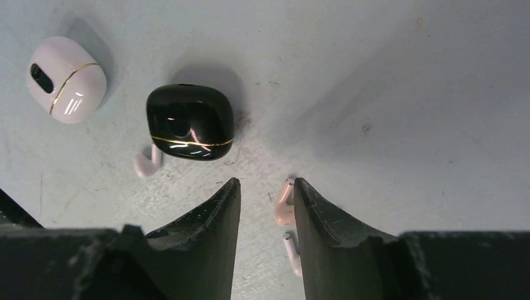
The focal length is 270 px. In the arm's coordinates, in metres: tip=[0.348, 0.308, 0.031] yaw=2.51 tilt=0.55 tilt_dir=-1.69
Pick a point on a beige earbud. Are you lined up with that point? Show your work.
Beige earbud: at (284, 202)
Spot straight below the gripper: (277, 164)
Gap right in the image ≈ 0.005 m
Gap up in the image ≈ -0.029 m
Image right, in the arm's axes = (cos(yaw), sin(yaw)) = (cos(2.51), sin(2.51)) = (-0.807, 0.590)
Image up, in the arm's axes = (-sin(yaw), cos(yaw)) = (-0.590, -0.807)
Move = gap right · image right + gap up · image up = 0.005 · (-0.807, 0.590) + (-0.029) · (-0.590, -0.807) = (0.013, 0.026) m
Target = tip + move = (0.348, 0.308) + (0.013, 0.026) = (0.361, 0.334) m
Length of the move = √(0.013² + 0.026²) = 0.029 m
Lined up (within 0.02 m)? 0.029 ≥ 0.02, so no
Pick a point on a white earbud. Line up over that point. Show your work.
White earbud: at (292, 253)
Spot straight below the gripper: (277, 164)
Gap right in the image ≈ 0.012 m
Gap up in the image ≈ -0.068 m
Image right, in the arm's axes = (cos(yaw), sin(yaw)) = (cos(2.51), sin(2.51)) = (-0.807, 0.590)
Image up, in the arm's axes = (-sin(yaw), cos(yaw)) = (-0.590, -0.807)
Move = gap right · image right + gap up · image up = 0.012 · (-0.807, 0.590) + (-0.068) · (-0.590, -0.807) = (0.030, 0.062) m
Target = tip + move = (0.348, 0.308) + (0.030, 0.062) = (0.378, 0.370) m
Length of the move = √(0.030² + 0.062²) = 0.069 m
Already lined up (within 0.02 m)? 0.069 ≥ 0.02, so no
